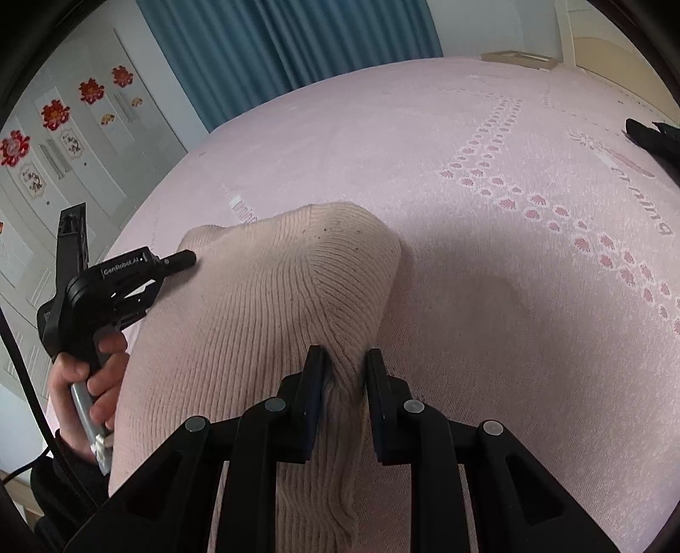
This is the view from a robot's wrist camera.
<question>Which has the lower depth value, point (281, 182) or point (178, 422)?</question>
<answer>Point (178, 422).</answer>
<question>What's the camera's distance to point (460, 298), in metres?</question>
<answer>Approx. 0.16 m.</answer>
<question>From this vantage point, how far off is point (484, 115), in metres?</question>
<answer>Approx. 0.32 m.</answer>
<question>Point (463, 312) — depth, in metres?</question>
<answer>Approx. 0.16 m.</answer>
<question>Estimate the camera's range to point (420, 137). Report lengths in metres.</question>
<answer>Approx. 0.31 m.</answer>
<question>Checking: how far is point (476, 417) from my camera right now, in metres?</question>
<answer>Approx. 0.12 m.</answer>
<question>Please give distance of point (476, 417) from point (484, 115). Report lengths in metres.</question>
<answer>Approx. 0.44 m.</answer>
